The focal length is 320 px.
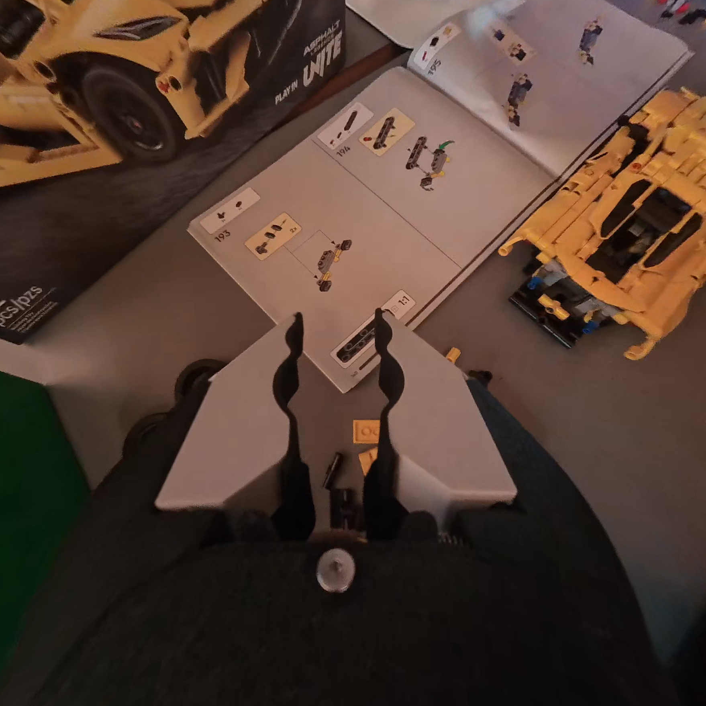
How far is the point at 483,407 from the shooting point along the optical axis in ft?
0.28

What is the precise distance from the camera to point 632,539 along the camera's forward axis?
0.738ft

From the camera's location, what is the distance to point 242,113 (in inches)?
10.18

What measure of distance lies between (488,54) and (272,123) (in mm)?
223

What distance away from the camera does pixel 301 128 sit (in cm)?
30.0

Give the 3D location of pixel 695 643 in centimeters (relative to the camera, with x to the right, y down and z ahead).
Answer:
(20.8, 17.6, 20.8)

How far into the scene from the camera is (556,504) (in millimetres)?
65

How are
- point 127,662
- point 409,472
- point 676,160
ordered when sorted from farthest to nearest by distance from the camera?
point 676,160 → point 409,472 → point 127,662

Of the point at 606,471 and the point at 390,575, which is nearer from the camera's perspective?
the point at 390,575

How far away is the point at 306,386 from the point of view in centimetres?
23.9

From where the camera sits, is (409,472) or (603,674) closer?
(603,674)

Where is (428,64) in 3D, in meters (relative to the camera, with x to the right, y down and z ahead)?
(0.072, -0.276, 0.305)

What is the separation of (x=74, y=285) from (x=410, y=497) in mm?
287

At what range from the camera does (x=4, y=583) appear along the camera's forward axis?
127mm

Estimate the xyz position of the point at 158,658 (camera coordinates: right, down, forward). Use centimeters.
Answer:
(-2.5, 3.9, 4.1)

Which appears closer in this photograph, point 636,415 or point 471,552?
point 471,552

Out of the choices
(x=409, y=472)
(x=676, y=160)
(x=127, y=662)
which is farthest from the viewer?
(x=676, y=160)

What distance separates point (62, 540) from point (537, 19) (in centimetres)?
60.8

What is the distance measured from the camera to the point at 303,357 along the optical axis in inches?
9.60

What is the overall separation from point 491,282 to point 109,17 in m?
0.29

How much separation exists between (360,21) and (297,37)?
0.14m

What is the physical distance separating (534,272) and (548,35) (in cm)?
29.7

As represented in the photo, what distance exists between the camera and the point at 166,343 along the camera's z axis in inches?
9.47
